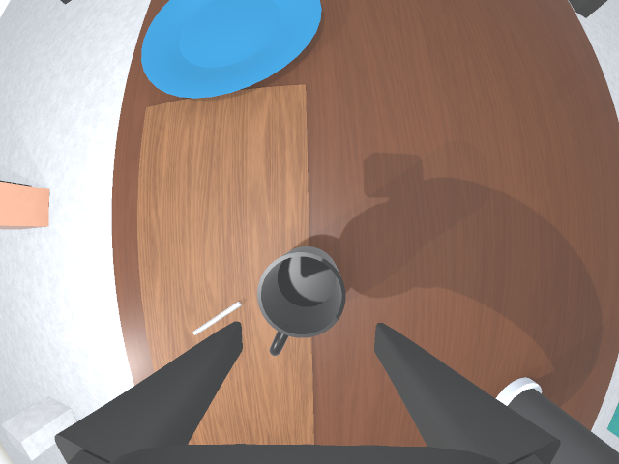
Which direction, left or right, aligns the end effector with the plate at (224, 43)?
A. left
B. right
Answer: A. left
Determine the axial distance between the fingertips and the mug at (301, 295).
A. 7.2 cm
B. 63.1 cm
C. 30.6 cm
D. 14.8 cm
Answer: D. 14.8 cm
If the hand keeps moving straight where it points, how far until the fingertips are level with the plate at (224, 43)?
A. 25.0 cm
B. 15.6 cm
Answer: B. 15.6 cm
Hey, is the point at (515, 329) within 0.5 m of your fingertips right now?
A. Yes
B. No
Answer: A. Yes
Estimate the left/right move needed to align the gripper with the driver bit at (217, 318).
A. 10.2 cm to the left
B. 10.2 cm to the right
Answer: A. 10.2 cm to the left
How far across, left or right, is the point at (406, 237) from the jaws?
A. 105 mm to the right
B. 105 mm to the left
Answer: A. 105 mm to the right
